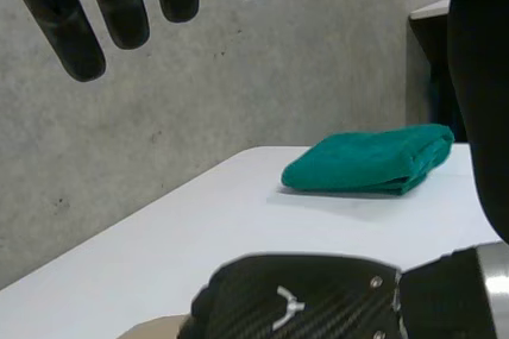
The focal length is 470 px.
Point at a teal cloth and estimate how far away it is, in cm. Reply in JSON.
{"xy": [391, 161], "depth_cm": 61.3}
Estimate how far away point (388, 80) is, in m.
1.588
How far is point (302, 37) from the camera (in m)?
1.183
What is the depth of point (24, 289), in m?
0.632
